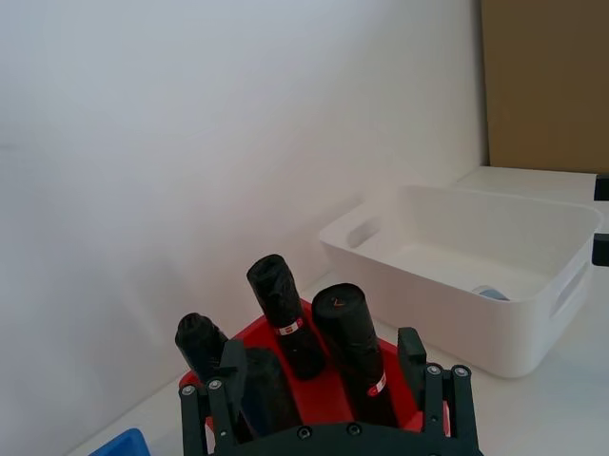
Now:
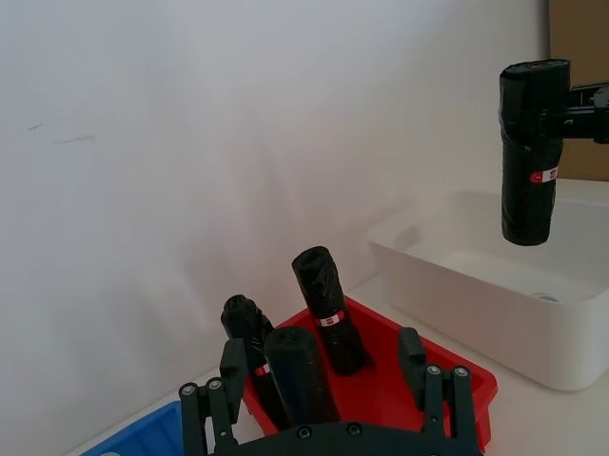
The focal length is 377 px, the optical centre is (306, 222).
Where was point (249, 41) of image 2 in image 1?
[188, 37]
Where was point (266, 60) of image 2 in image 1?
[208, 58]
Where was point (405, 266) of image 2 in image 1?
[360, 267]
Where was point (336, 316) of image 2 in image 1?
[295, 324]
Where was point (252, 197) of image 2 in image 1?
[200, 203]
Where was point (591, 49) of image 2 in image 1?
[519, 47]
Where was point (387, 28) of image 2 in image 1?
[331, 24]
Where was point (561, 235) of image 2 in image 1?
[501, 227]
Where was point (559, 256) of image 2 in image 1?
[500, 246]
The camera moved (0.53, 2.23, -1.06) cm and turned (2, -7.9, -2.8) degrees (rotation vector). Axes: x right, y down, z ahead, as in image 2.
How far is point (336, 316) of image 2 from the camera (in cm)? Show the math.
In image 1: (295, 324)
Lens distortion: small
Without the rotation = (295, 324) rotated by (-2, 7.9, 2.8) degrees = (342, 339)
Shift in y = 339 - 316 = 23 px
Pixels from centre = 339 - 222 = 117 px
Depth = (focal length * move down - pixels from centre * move ahead) / shift = (377 * 2.23 - 117 * (-1.06)) / 23 = (840.71 - (-124.02)) / 23 = 964.73 / 23 = 41.9 cm
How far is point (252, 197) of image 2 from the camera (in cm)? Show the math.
In image 1: (200, 203)
Lens distortion: small
Without the rotation = (200, 203) rotated by (-2, 7.9, 2.8) degrees = (255, 213)
Shift in y = 213 - 197 = 16 px
Pixels from centre = 213 - 222 = -9 px
Depth = (focal length * move down - pixels from centre * move ahead) / shift = (377 * 2.23 - (-9) * (-1.06)) / 16 = (840.71 - 9.54) / 16 = 831.17 / 16 = 51.9 cm
